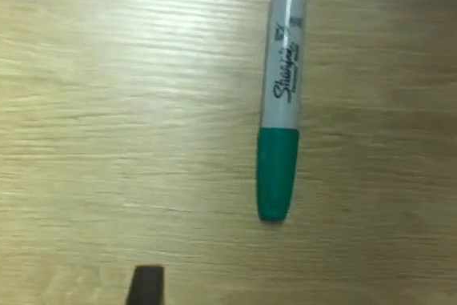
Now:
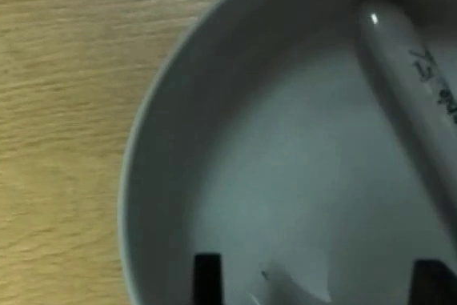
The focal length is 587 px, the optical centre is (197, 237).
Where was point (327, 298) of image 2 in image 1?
out of view
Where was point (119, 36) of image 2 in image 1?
out of view
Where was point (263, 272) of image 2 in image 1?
out of view
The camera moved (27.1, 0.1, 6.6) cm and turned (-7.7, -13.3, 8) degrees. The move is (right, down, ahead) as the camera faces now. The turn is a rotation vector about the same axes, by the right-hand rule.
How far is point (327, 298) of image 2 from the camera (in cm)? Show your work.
Match in image 1: out of view, so can't triangulate
Estimated depth ≈ 24.4 cm
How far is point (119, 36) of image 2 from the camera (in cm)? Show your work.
Match in image 1: out of view, so can't triangulate
Estimated depth ≈ 23.5 cm
